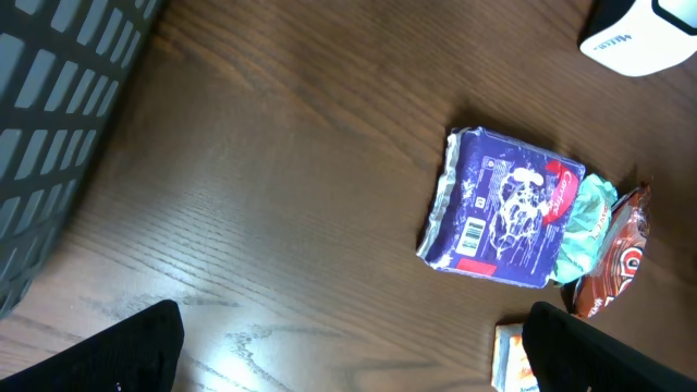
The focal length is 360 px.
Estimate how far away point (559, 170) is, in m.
0.314
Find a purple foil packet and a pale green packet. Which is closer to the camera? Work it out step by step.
Purple foil packet: at (506, 191), depth: about 30.2 cm
Pale green packet: at (596, 197), depth: about 34.9 cm
Compare the depths: 30.2 < 34.9
Closer to the camera: purple foil packet
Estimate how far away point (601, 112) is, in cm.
38.4
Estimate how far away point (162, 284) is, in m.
0.306
